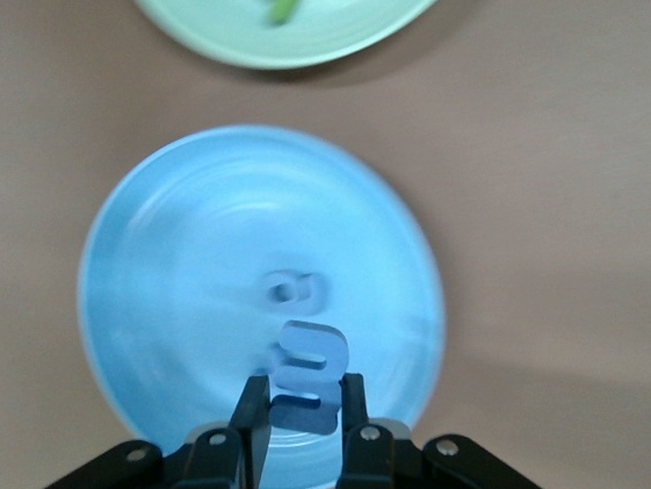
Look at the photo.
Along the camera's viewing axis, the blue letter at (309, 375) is 15 cm out.
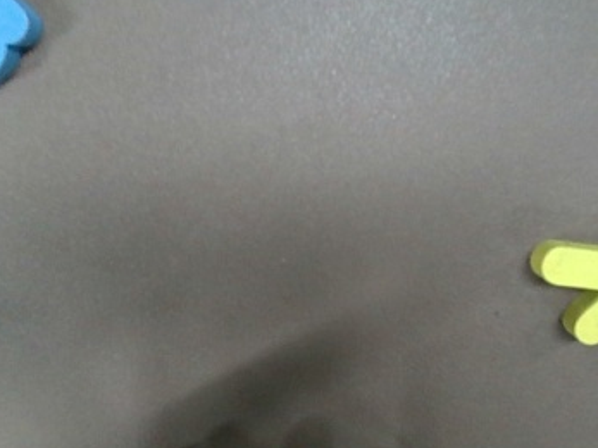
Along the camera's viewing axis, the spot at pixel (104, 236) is 14 cm out.
